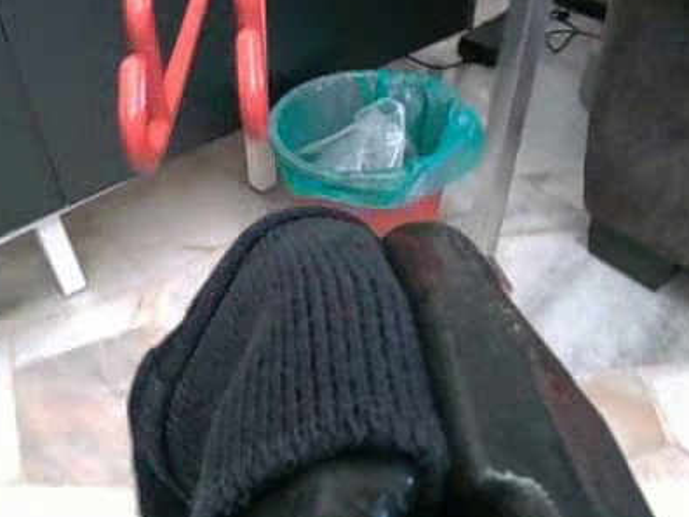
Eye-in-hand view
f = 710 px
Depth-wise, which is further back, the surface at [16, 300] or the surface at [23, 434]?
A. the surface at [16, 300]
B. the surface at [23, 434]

A

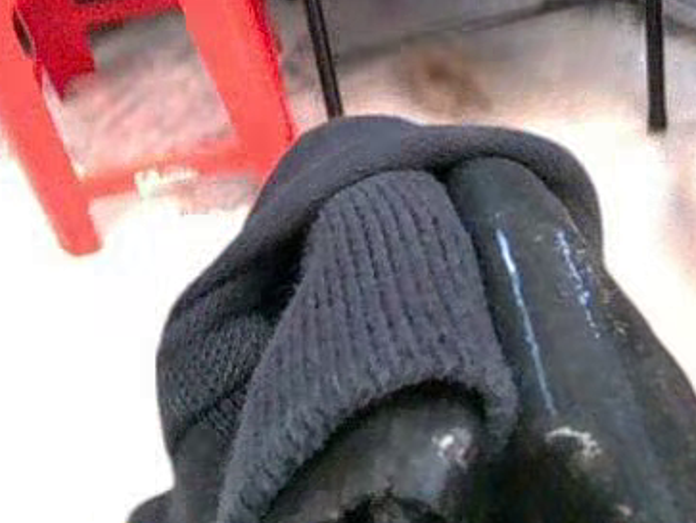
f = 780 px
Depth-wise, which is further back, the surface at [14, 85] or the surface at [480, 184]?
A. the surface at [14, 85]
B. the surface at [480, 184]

A

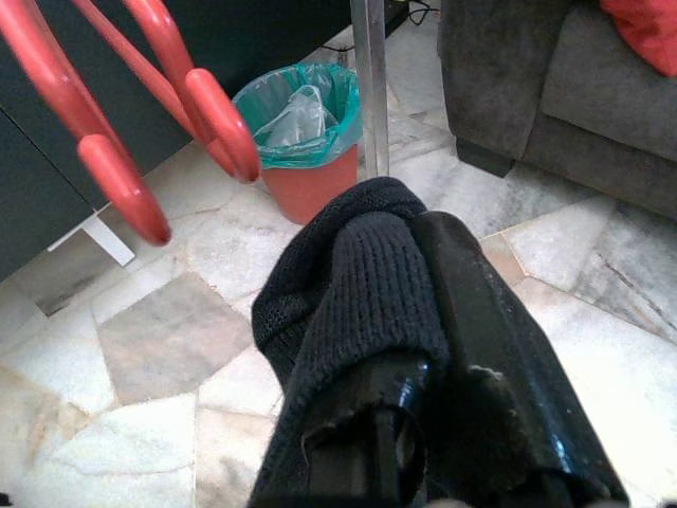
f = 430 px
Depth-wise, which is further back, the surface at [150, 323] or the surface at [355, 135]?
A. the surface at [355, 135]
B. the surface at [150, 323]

B

